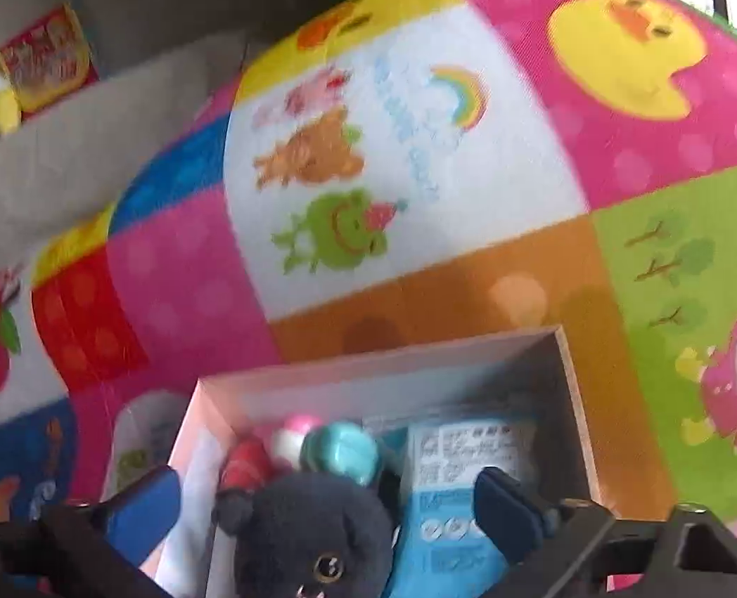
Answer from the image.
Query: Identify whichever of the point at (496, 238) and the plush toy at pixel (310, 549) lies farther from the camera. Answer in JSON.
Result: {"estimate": "point at (496, 238)"}
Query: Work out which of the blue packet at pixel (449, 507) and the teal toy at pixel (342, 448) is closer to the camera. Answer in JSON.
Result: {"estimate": "blue packet"}
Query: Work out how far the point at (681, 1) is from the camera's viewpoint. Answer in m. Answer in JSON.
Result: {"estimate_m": 0.295}
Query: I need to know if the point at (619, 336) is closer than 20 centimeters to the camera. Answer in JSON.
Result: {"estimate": false}
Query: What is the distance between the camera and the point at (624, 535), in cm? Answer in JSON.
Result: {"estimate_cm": 7.9}
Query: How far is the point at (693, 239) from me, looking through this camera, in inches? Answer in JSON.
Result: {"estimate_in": 10.1}
